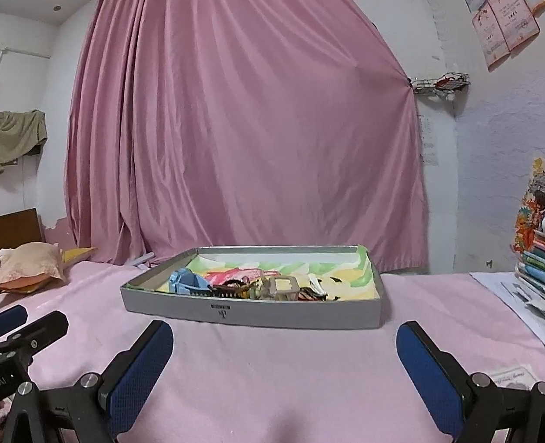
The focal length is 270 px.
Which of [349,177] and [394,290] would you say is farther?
[349,177]

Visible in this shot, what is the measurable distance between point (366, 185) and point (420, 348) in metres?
1.277

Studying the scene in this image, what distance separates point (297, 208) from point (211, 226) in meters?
0.468

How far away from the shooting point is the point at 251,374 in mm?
205

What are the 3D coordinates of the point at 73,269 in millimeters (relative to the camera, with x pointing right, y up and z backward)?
(-1104, -230, -1158)

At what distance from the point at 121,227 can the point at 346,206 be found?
1.336m

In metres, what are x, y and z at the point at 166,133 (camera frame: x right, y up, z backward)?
(-0.626, 0.531, -1.442)

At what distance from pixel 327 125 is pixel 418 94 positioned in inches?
21.30

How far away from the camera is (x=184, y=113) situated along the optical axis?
1.368m

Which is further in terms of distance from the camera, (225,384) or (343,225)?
(343,225)

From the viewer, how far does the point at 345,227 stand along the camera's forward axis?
4.357 ft

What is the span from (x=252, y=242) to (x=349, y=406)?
1.277 m

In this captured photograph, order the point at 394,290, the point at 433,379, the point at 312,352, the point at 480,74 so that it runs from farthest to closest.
1. the point at 480,74
2. the point at 394,290
3. the point at 312,352
4. the point at 433,379

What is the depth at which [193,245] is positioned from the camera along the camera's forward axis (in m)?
1.502

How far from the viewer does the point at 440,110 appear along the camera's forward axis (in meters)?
1.134

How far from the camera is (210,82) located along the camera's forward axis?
1339 millimetres

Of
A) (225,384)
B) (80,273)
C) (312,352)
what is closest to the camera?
(225,384)

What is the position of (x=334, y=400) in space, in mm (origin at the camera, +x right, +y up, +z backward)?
(46, -134, -165)

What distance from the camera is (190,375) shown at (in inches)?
7.97

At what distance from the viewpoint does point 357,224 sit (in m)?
1.310

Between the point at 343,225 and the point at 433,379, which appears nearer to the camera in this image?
the point at 433,379

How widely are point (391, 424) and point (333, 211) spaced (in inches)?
48.48

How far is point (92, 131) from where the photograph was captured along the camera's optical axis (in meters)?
1.490
